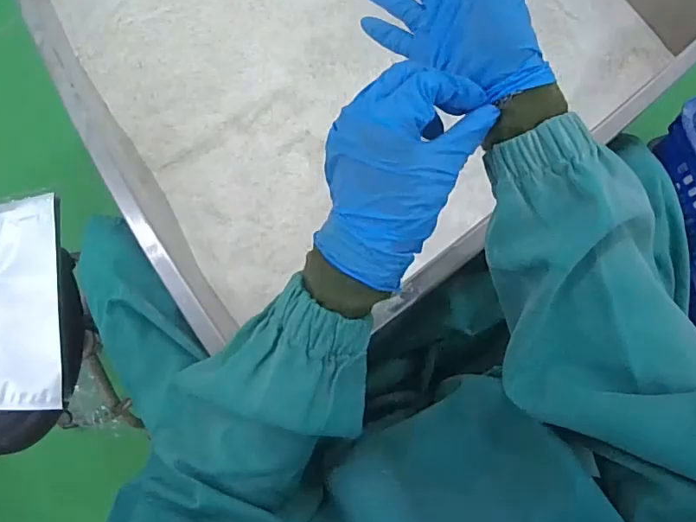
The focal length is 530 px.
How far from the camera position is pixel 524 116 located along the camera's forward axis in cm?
29.4

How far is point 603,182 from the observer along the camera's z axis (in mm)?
274

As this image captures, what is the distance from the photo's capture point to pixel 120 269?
0.461m

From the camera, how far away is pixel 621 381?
0.939ft

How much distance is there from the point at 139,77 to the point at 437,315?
0.536 m

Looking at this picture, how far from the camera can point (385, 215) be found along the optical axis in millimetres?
283

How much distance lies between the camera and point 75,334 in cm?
55.2

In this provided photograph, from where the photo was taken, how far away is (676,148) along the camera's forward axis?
1.806ft

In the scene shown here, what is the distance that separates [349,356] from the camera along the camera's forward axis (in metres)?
0.314

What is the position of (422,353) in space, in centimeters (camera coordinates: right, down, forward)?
(7.1, 9.0, 50.8)

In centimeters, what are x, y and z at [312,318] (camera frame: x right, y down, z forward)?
(-2.0, 3.2, 29.8)

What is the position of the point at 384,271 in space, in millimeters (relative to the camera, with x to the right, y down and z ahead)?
(20, 6, 298)

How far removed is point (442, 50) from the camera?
0.327 m
